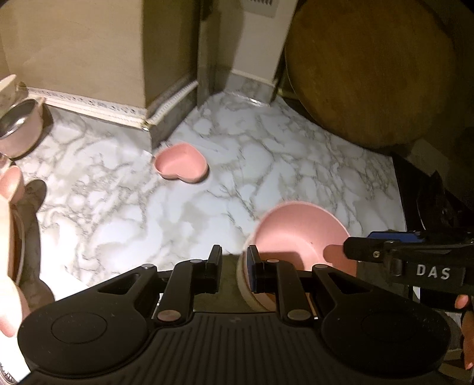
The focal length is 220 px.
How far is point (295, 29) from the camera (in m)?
0.306
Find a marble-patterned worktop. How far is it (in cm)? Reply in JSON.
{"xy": [118, 207], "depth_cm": 27.9}
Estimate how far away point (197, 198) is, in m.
0.311
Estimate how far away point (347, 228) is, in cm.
32.8
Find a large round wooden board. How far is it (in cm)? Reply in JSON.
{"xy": [370, 74], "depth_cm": 31.6}
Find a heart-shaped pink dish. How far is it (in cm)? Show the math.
Position in the image: (180, 164)
Edge pixels: (154, 157), (209, 167)
Apparent size = √((209 - 154)² + (167 - 157)²) = 56 px
Physical size ≈ 8.3 cm
Depth = focal length × physical size / apparent size = 220 × 8.3 / 56 = 32.6 cm
